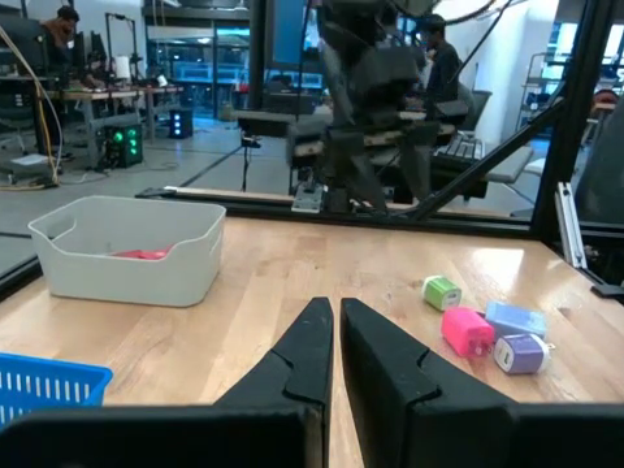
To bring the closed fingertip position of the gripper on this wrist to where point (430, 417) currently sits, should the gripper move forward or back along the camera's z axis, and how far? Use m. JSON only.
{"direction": "back", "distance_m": 0.056}

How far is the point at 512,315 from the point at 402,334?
42.1 centimetres

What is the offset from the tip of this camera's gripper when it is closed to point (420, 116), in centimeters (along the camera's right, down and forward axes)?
(10.0, -13.6, 30.9)

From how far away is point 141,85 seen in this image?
12.328 feet

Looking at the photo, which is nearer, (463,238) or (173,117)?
(463,238)

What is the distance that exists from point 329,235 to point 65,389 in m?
0.498

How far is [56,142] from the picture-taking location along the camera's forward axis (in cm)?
360.8

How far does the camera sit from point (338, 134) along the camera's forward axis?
39.2cm

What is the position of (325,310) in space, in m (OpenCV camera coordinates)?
(0.003, 0.017, 0.096)

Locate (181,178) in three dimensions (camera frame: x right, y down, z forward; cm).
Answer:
(-112.6, -47.4, 357.7)

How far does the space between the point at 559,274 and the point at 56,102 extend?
388.9 cm

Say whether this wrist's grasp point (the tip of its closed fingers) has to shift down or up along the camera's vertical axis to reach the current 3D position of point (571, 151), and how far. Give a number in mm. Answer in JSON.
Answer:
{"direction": "up", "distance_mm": 158}

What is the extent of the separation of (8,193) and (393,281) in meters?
3.449

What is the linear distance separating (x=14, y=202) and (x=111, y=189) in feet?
2.148

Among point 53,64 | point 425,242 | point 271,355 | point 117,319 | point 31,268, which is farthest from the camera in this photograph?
point 53,64

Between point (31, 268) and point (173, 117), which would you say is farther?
point (173, 117)

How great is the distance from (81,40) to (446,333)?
3.960 meters

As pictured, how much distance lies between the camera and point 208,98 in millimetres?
4470

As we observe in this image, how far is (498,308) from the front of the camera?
460 millimetres

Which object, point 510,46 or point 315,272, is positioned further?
point 510,46

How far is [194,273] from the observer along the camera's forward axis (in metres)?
0.474

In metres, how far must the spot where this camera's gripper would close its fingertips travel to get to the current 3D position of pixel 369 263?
0.540

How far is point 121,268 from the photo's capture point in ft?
1.494

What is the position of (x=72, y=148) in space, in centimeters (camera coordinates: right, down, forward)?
(-221.9, -78.7, 378.3)

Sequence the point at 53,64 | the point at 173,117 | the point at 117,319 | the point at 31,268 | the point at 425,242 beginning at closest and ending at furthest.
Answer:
the point at 117,319
the point at 31,268
the point at 425,242
the point at 53,64
the point at 173,117

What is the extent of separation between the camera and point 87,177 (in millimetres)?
3508

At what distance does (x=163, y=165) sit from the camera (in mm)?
3983
